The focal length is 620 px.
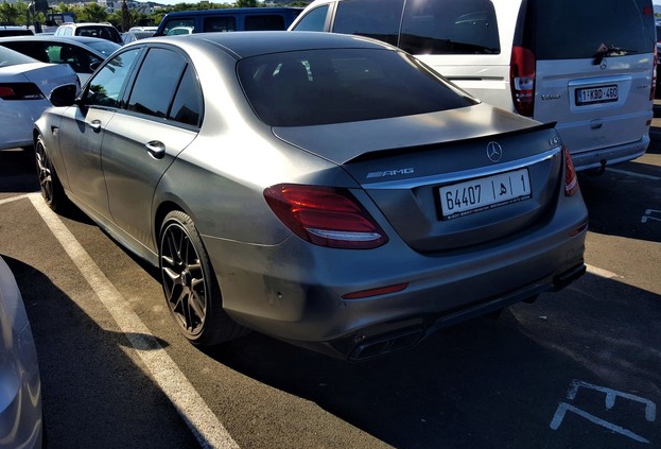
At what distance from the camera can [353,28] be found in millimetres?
6438

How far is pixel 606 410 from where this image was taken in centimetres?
265

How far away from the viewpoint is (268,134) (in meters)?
2.68

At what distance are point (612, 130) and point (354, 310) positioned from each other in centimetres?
387

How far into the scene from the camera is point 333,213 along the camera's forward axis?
2.35 m

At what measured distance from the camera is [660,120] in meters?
10.4

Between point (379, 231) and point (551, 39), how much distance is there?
3253 millimetres

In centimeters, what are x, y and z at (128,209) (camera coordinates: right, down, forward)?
(-119, -9, 367)

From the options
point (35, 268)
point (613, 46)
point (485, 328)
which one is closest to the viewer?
point (485, 328)

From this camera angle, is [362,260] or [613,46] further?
[613,46]

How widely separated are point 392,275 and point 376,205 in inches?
10.7

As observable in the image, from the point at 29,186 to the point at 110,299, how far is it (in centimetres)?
356

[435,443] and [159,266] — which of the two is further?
[159,266]

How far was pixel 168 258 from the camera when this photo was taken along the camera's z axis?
10.8 ft

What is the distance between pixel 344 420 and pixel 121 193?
6.49 ft

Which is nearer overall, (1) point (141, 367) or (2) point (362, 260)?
(2) point (362, 260)

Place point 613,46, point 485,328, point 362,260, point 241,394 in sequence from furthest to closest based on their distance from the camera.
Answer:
1. point 613,46
2. point 485,328
3. point 241,394
4. point 362,260

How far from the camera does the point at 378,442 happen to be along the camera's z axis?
2.49 metres

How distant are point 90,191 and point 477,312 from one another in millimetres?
2914

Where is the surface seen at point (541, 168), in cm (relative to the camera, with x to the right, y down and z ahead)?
(95, -25, 281)

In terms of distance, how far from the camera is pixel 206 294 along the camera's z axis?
2914 millimetres

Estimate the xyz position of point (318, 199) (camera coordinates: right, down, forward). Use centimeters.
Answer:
(-4, -10, 236)

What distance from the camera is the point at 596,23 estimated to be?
16.7ft
